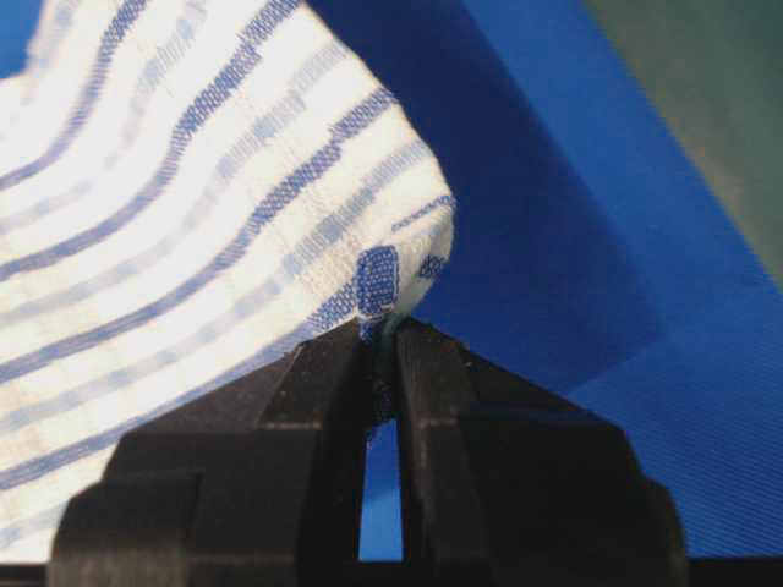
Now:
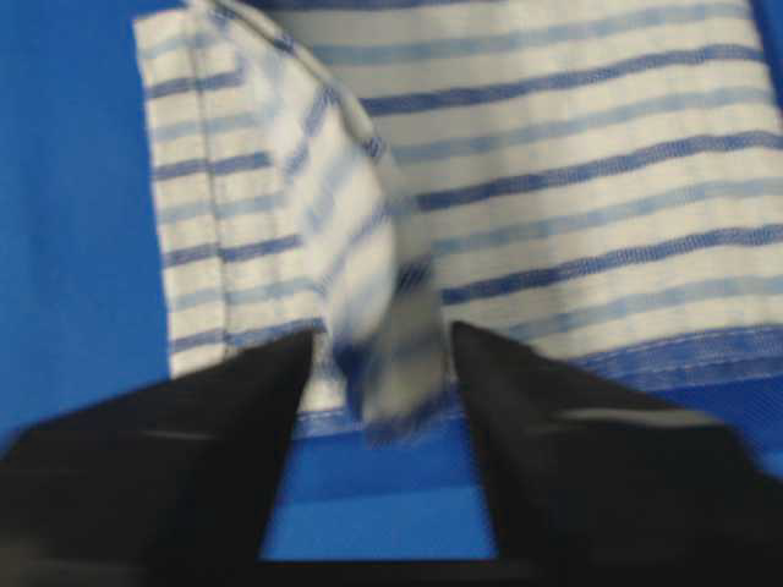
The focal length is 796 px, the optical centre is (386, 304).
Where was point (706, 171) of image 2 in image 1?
out of view
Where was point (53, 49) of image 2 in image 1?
out of view
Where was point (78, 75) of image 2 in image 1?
out of view
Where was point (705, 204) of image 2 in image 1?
out of view
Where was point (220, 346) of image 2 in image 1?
out of view
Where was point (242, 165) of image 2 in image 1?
out of view
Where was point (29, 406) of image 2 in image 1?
out of view
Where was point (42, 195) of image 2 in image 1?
out of view
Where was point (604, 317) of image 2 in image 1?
out of view
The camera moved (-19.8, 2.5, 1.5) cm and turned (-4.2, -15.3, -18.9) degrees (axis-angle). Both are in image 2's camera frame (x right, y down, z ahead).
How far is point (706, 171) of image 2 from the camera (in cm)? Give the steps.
In image 1: out of view, so can't triangulate
Depth by eye ~ 22.0 cm
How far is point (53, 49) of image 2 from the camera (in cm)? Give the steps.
In image 1: out of view, so can't triangulate
Depth by eye ~ 26.4 cm
